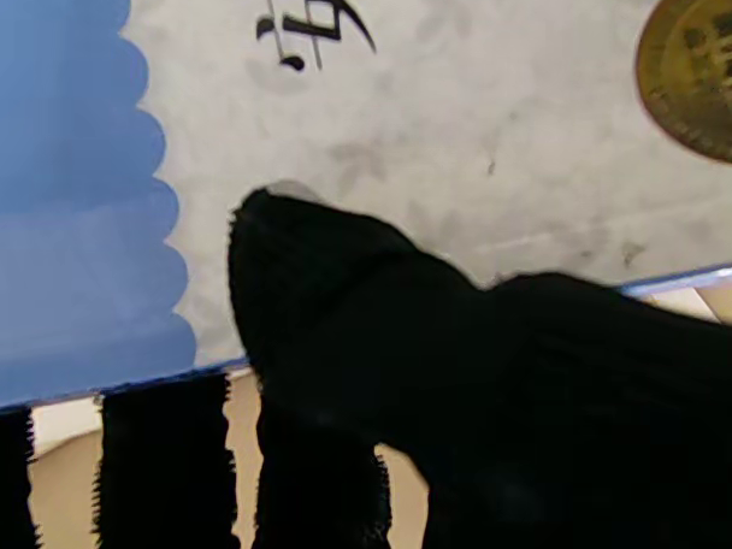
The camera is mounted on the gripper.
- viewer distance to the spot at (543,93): 0.087 meters
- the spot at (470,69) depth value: 0.088 meters
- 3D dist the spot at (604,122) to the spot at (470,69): 0.019 meters
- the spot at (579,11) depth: 0.088 meters
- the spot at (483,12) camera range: 0.088 meters
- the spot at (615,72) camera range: 0.087 meters
